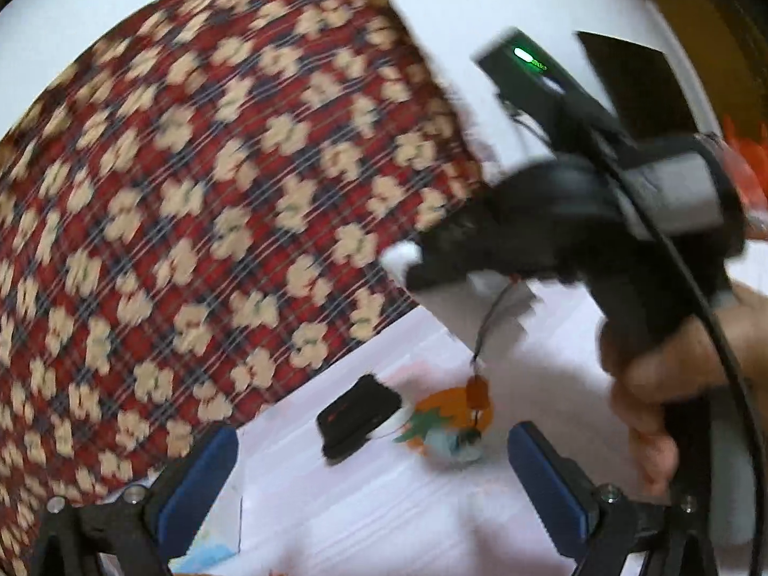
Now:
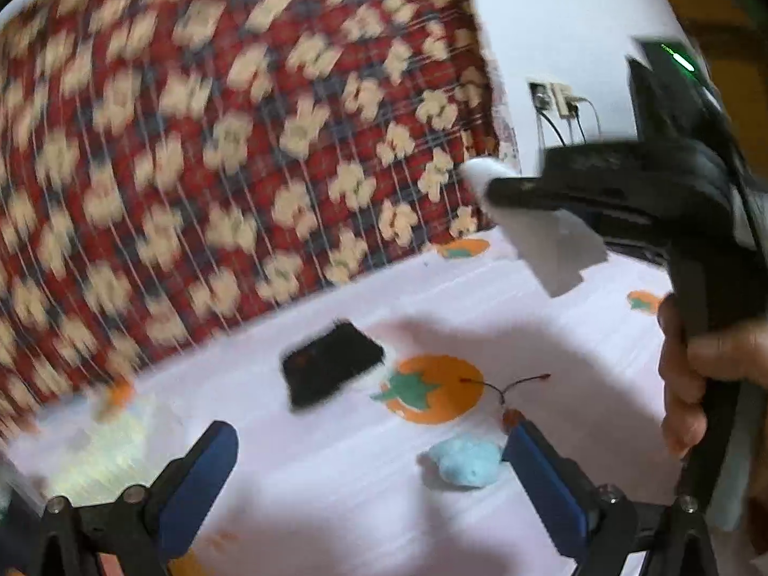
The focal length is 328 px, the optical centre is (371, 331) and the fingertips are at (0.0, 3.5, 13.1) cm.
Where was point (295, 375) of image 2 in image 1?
[327, 430]
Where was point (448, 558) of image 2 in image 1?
[464, 571]
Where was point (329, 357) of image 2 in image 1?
[355, 409]
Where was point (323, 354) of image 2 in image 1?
[350, 407]
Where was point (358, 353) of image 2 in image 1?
[379, 402]
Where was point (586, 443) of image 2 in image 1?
[597, 449]
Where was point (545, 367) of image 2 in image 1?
[541, 385]
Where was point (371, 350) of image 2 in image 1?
[390, 398]
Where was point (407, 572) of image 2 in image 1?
out of view
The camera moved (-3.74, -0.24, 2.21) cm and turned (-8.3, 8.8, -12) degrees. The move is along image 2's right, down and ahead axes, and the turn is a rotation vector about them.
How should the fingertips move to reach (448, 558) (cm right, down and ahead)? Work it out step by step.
Match in image 1: (464, 571)
Lens distortion: too large to triangulate
Depth by eye ≈ 13.2 cm
Right of the camera ≈ 3.9 cm
Down from the camera ≈ 11.3 cm
From the fingertips = (right, down, depth) - fingertips = (3.9, 11.3, 13.2) - (0.0, 3.5, 13.1) = (3.9, 7.8, 0.1) cm
Is that point where the fingertips would close? no
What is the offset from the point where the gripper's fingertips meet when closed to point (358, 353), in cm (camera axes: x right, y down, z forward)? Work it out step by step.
Match in image 1: (379, 402)
Lens distortion: small
Without the rotation = (379, 402) rotated by (8.3, -8.8, 12) degrees = (319, 349)
Shift in x = 319 - 358 = -39 px
Pixels from centre = 319 - 371 = -52 px
Depth = (focal length · move right - pixels from centre · move ahead) / shift = (328 · (-3.74) - (-52) · 2.21) / (-39) = (-1226.72 - (-114.92)) / (-39) = -1111.8 / (-39) = 28.5 cm
Right of the camera = (x - centre x) · depth / focal length = (358 - 371) · 28.5 / 328 = -1.1 cm
Down from the camera = (y - centre y) · depth / focal length = (353 - 331) · 28.5 / 328 = 1.9 cm
From the fingertips = (right, down, depth) - fingertips = (-1.1, 1.9, 28.5) - (0.0, 3.5, 13.1) = (-1.1, -1.6, 15.4) cm
Is that point where the fingertips would close? no
